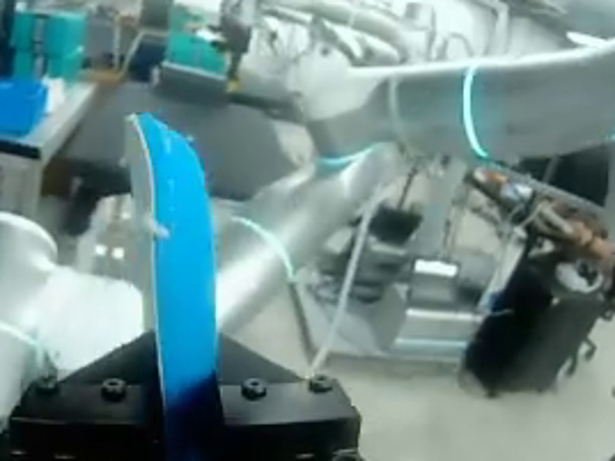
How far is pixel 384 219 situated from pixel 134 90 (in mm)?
1367

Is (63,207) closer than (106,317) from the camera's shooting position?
No

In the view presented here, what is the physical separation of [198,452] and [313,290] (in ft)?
7.177

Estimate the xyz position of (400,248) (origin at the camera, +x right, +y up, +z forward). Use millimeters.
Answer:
(466, -97, 2392)

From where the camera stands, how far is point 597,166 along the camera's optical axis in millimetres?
1733

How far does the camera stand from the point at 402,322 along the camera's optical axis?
6.264 ft

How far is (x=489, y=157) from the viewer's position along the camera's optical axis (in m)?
0.473

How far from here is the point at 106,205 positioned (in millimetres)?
1173

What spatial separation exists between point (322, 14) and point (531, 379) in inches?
72.35

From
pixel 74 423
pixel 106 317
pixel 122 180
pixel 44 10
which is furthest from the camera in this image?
pixel 44 10

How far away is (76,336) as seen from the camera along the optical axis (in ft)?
1.186

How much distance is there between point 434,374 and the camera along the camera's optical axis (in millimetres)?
2106

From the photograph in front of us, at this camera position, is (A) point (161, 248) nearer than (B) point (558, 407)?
Yes

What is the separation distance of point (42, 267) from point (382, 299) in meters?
1.803

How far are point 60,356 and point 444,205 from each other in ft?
6.378

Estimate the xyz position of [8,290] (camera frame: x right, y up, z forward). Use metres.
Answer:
(-0.239, -0.056, 0.339)

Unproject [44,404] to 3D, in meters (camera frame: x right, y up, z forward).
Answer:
(-0.044, -0.033, 0.074)

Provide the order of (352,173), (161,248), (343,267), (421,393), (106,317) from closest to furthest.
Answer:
(161,248) → (106,317) → (352,173) → (421,393) → (343,267)

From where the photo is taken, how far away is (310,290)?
88.98 inches

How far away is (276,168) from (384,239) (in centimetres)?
102.3

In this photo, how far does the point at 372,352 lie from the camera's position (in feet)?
6.454

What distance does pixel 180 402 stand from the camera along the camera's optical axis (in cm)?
9.0
